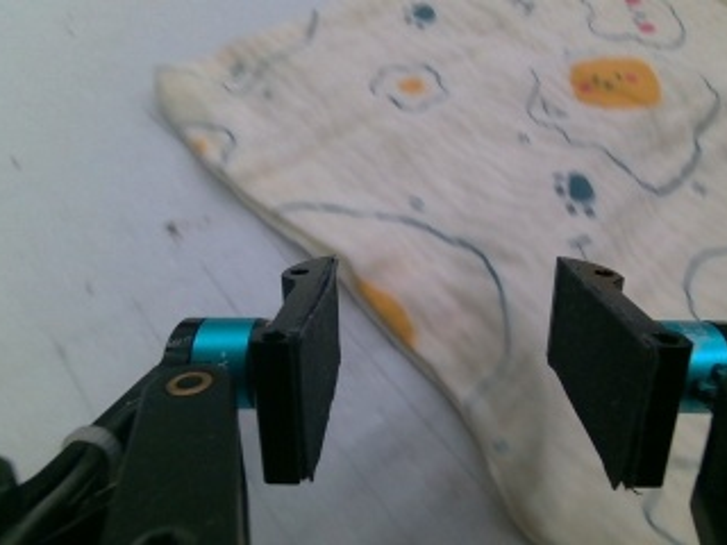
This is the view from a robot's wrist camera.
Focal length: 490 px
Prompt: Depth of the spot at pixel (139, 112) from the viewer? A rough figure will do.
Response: 7 inches

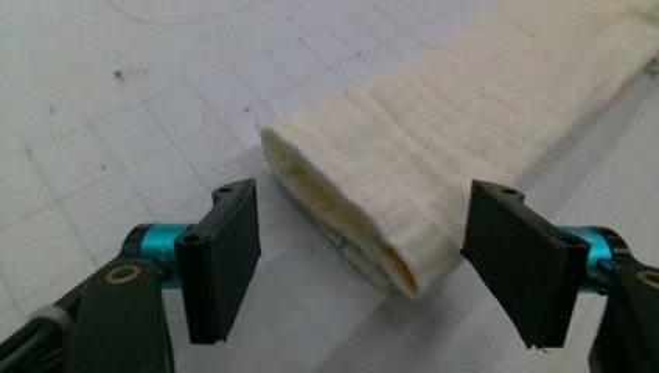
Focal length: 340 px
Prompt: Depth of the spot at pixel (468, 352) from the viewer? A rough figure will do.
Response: 4 inches

